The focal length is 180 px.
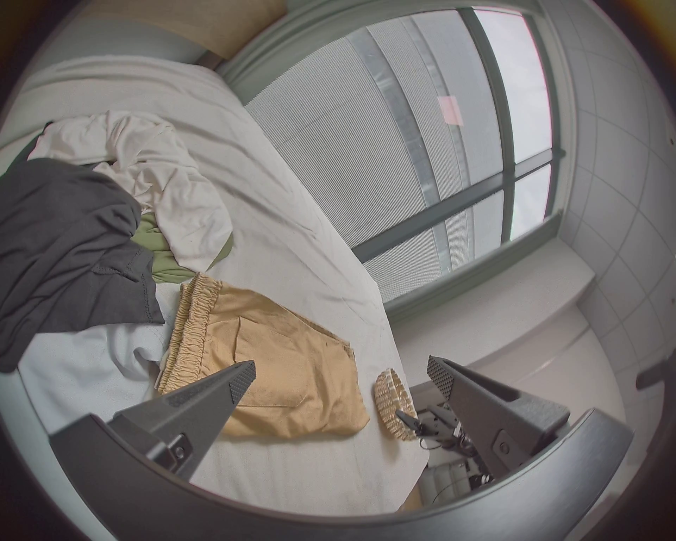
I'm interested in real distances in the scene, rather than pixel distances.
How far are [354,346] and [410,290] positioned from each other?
4.892ft

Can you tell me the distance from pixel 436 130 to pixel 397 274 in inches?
49.56

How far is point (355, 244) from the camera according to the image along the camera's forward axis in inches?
59.86

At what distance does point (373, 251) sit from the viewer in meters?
1.47

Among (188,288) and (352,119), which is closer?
(188,288)

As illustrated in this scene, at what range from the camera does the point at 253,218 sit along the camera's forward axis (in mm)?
407

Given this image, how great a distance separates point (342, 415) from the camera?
298 mm

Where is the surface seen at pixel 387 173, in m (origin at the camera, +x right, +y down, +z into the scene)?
(0.348, -0.675, 1.159)

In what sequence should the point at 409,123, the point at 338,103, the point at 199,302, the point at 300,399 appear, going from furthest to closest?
the point at 409,123 → the point at 338,103 → the point at 300,399 → the point at 199,302

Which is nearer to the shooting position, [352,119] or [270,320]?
[270,320]

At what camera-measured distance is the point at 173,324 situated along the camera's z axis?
0.16m

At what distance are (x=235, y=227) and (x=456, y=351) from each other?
214.2cm

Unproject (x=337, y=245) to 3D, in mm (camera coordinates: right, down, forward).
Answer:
(-3, -145, 1038)

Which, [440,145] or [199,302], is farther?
[440,145]

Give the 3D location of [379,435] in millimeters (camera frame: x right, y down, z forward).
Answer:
(123, 488, 418)

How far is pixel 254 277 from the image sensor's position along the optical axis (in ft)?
1.11

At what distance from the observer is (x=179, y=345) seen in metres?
0.14

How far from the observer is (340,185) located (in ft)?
3.85

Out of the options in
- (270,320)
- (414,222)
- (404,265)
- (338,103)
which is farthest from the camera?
(404,265)

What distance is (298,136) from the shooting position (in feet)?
3.03

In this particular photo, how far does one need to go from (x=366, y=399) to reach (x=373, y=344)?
0.33 meters

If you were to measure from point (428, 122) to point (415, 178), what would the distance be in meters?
0.41

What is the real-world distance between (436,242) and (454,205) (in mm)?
379
